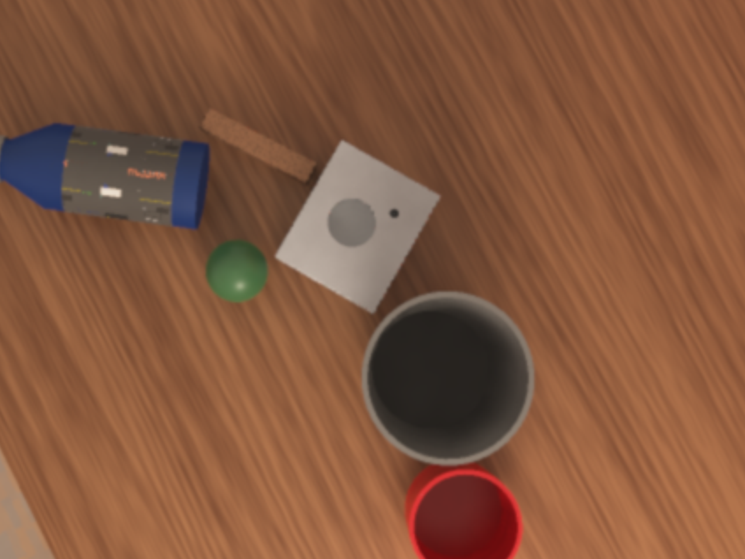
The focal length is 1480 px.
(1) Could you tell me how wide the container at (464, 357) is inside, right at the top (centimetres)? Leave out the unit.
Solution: 8.7
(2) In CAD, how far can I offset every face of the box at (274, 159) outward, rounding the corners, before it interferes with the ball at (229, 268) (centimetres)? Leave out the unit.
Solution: 5.0
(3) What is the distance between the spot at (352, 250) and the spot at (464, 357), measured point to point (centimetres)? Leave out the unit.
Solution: 10.4
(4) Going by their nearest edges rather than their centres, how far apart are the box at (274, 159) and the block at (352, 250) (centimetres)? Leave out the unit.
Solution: 0.7
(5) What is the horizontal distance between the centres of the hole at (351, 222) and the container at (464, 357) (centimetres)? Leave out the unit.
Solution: 10.5
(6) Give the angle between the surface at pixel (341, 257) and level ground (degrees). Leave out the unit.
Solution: 0
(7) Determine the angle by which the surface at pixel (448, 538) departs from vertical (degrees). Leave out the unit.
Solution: 90
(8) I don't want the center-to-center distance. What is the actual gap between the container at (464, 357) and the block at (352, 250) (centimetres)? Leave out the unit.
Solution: 1.0
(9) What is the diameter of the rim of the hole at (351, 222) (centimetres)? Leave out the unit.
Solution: 3.1
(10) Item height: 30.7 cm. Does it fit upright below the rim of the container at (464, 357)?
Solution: No
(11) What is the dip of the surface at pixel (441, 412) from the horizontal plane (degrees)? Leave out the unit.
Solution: 0
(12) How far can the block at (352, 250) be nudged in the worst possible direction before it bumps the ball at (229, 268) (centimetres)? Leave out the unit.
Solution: 0.6
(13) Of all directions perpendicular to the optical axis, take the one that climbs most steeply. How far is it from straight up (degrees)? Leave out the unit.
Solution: 88
